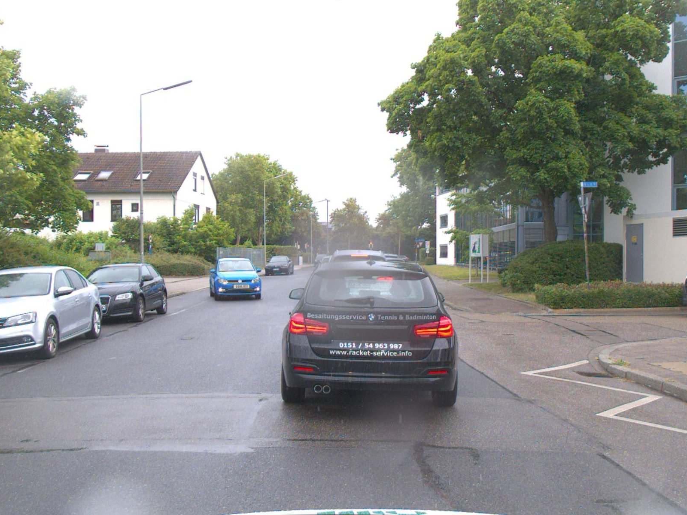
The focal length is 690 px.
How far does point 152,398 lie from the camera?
7451 millimetres

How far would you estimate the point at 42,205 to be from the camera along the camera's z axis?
100 ft

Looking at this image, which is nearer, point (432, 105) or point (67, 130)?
point (67, 130)

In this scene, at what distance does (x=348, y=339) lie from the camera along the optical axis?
6.07m

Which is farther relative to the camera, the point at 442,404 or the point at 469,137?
the point at 469,137

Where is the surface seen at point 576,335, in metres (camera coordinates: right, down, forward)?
(4.72, 1.52, 14.12)

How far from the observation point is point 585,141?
83.4 ft

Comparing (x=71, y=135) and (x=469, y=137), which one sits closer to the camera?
(x=469, y=137)

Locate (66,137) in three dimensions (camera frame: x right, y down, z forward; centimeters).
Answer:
(-1104, -455, 2749)

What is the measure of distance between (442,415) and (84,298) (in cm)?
879

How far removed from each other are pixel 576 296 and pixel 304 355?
16.2 metres

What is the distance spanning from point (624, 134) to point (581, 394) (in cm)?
1958

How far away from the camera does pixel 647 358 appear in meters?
11.0

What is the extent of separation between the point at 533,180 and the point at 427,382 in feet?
74.2

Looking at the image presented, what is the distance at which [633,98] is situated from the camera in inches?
1047

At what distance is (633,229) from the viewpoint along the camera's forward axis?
26.8m

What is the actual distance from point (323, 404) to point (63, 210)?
24.7 m

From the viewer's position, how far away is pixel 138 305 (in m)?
16.6

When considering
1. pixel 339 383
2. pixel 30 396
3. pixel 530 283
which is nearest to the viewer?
pixel 339 383

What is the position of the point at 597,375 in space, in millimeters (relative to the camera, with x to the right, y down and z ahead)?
(3590, 1590, 9864)

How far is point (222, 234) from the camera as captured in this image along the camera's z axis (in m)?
53.0

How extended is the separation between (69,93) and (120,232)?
22395mm

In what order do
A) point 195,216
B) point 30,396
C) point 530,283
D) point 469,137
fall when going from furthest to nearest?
point 195,216, point 530,283, point 469,137, point 30,396
